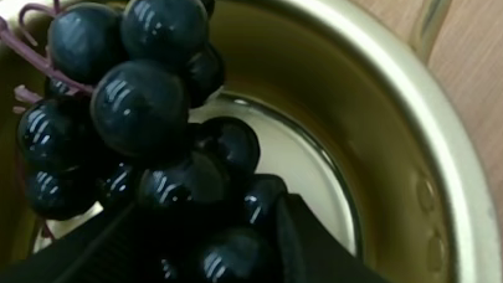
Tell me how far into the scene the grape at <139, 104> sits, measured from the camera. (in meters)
0.097

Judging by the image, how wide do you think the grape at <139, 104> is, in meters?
0.020

